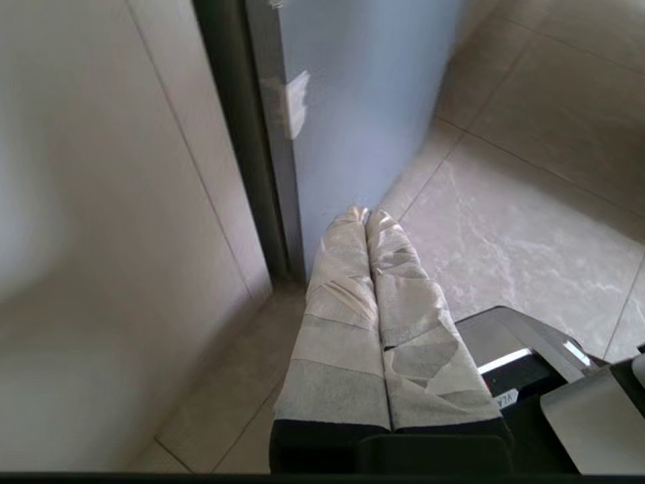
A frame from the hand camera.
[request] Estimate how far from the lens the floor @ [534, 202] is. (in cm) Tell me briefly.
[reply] From the lens, the floor @ [534, 202] is about 127.9 cm away.
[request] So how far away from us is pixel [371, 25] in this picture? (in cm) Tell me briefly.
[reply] In this image, the depth of pixel [371, 25] is roughly 62.5 cm.
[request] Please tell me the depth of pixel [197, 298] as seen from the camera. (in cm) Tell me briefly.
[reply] The range from the camera to pixel [197, 298] is 79.3 cm.
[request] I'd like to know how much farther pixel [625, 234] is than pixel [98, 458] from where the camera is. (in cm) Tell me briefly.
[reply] Relative to the camera, pixel [625, 234] is deeper than pixel [98, 458] by 43.3 cm.
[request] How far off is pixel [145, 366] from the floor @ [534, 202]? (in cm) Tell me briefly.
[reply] Taking depth into account, the floor @ [534, 202] and pixel [145, 366] are 111.2 cm apart.
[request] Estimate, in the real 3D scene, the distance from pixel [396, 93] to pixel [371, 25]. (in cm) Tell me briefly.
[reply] The distance of pixel [396, 93] from pixel [371, 25] is about 25.0 cm.
